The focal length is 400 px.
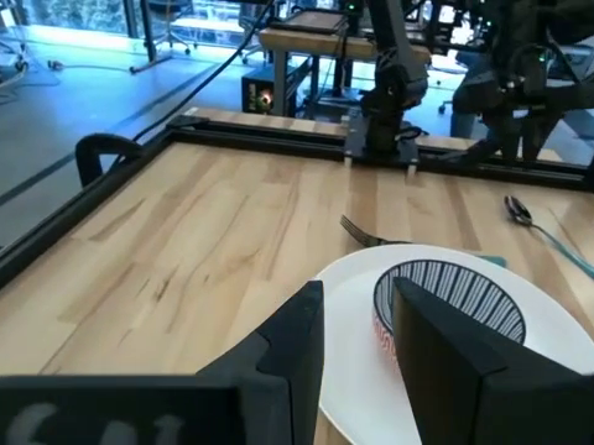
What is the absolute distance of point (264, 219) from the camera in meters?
0.522

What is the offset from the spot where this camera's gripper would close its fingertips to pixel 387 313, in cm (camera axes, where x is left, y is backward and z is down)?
(-5.7, -20.7, 5.2)

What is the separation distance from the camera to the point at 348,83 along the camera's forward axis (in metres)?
3.362

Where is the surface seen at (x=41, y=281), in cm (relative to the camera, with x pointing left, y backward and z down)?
(25.0, -40.4, 5.8)

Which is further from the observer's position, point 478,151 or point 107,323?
point 478,151

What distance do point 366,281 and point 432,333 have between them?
1.140 ft

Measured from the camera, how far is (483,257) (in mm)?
474

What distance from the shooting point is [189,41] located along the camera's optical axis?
14.873 feet

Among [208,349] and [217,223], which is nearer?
[208,349]

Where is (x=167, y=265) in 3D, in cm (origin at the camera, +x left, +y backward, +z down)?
(13.7, -43.4, 4.6)

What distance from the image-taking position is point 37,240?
1.431 ft

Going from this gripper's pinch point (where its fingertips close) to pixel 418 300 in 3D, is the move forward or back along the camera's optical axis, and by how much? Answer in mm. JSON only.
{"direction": "back", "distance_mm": 20}

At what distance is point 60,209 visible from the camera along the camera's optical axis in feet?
1.600

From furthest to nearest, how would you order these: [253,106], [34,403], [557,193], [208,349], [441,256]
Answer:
[253,106]
[557,193]
[441,256]
[208,349]
[34,403]

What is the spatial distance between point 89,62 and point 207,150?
4324 millimetres

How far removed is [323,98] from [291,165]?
267.8 cm

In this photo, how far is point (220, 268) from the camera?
0.435 m

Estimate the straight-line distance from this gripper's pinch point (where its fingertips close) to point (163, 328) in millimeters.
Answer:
295

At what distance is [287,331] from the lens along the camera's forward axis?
74 mm

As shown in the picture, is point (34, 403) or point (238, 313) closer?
point (34, 403)

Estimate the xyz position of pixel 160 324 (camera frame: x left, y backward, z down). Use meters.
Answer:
(0.122, -0.365, 0.092)

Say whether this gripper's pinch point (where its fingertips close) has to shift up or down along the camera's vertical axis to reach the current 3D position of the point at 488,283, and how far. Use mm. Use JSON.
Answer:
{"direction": "down", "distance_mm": 33}

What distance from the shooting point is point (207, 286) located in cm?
41.1

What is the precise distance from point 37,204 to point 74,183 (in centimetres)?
24.4

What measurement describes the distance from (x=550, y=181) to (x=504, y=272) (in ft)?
1.121

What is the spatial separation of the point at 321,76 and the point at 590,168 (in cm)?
304.5

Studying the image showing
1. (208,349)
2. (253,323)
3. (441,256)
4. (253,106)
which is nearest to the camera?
(208,349)
